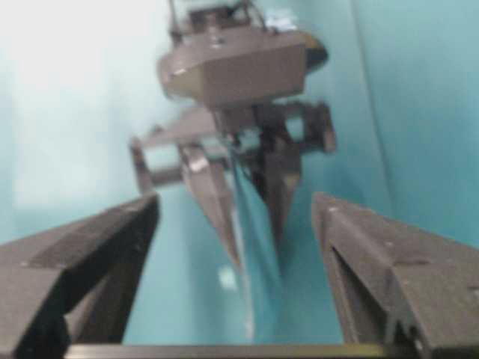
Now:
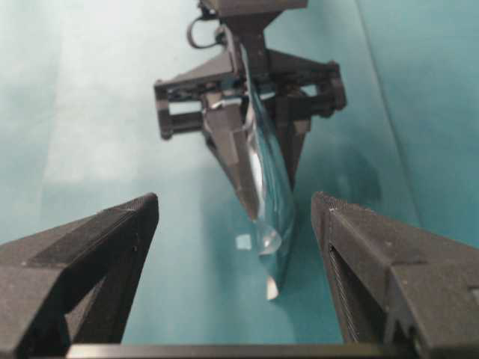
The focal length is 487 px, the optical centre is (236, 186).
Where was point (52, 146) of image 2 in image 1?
[24, 170]
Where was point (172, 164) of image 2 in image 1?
hidden
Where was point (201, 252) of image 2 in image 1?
[186, 292]
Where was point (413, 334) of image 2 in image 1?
on the gripper
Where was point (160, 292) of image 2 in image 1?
[147, 335]
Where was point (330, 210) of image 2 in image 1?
on the gripper
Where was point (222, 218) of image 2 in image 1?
[207, 255]
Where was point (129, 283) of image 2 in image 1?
on the gripper
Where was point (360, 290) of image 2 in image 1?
on the gripper
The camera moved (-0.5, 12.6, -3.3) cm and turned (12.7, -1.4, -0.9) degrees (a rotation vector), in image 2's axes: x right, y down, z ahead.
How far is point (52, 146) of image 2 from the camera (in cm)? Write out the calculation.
Same point in image 1: (24, 170)
Lens distortion: small
Corrected for the turn = (24, 170) rotated by (-12.7, 1.4, 0.9) degrees = (34, 275)
Disparity in y = 275 - 146 = 129 px
Pixels from centre = 275 - 186 = 89 px
Depth = (focal length * move down - pixels from centre * move ahead) / disparity = (487 * 12.6 - 89 * (-3.3)) / 129 = (6136.2 - (-293.7)) / 129 = 6429.9 / 129 = 49.8 cm
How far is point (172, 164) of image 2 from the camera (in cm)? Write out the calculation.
Same point in image 1: hidden, so can't triangulate
Estimated depth: about 47.9 cm
